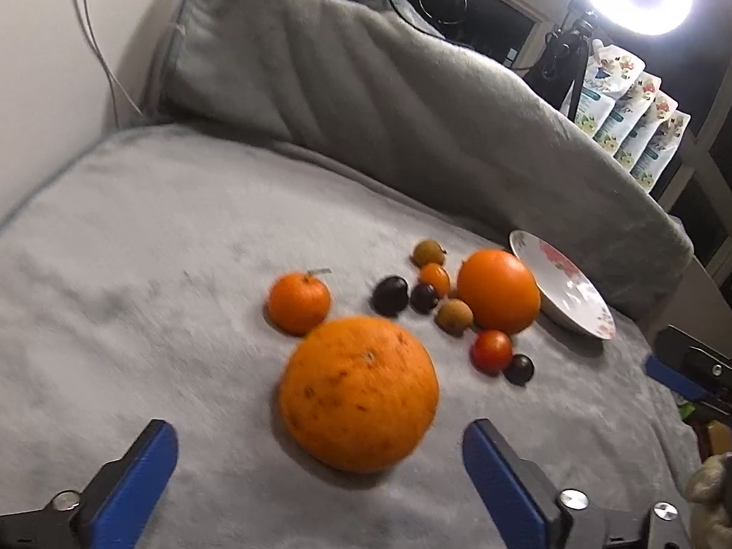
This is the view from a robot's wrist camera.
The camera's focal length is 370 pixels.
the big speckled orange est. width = 7 centimeters.
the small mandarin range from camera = 20 centimeters.
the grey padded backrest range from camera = 31 centimeters.
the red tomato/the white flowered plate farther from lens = The white flowered plate.
